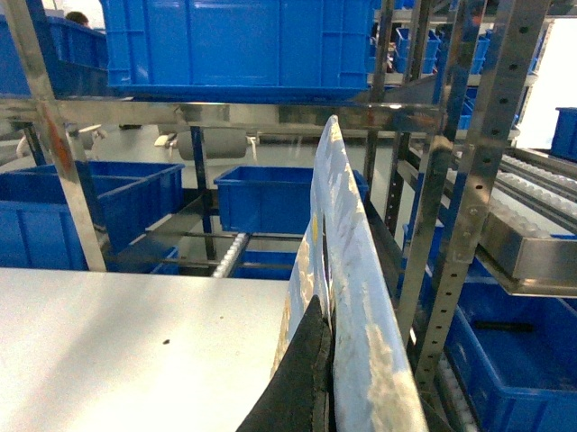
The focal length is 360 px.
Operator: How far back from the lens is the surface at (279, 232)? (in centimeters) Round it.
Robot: Somewhere near 114 cm.
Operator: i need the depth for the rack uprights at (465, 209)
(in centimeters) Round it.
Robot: About 66 cm from the camera.
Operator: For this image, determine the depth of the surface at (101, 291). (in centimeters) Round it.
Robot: Estimated at 69 cm.
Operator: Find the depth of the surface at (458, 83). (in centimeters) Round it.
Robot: I'd estimate 53 cm.
